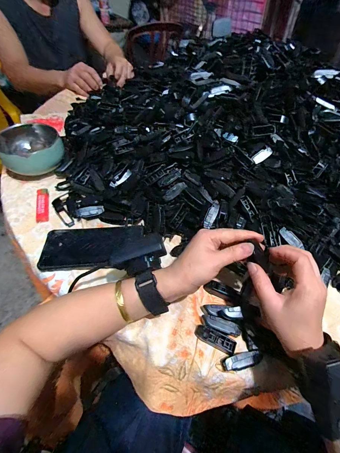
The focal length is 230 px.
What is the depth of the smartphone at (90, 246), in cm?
38.4
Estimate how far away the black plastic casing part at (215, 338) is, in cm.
31.5
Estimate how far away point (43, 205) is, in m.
0.433
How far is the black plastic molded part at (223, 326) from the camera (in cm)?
32.1
